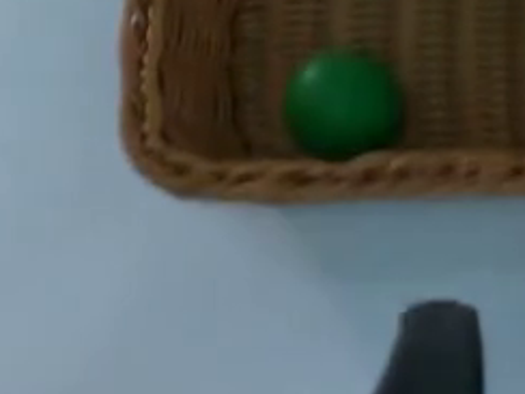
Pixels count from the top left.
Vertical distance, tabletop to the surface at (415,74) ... 15 millimeters.
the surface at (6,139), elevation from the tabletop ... 0 millimeters.
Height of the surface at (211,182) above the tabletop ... 58 millimeters.
